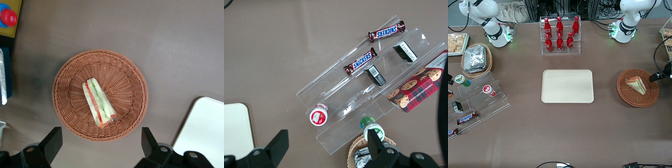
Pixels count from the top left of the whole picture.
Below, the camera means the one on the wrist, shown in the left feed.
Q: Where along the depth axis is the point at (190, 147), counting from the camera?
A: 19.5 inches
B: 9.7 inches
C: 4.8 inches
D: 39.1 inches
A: A
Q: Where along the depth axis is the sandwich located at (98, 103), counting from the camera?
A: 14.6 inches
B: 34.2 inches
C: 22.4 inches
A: A
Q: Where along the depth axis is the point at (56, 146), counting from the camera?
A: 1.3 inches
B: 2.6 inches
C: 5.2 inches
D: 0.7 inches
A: C
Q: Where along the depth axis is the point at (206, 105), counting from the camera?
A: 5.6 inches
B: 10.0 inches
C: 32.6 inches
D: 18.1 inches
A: D
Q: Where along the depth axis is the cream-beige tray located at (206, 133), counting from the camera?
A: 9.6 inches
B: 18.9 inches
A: B
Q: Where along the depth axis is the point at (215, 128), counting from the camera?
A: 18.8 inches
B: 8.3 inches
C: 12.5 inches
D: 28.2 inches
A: A
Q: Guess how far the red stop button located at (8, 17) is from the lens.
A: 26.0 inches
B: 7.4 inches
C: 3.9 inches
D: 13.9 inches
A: D
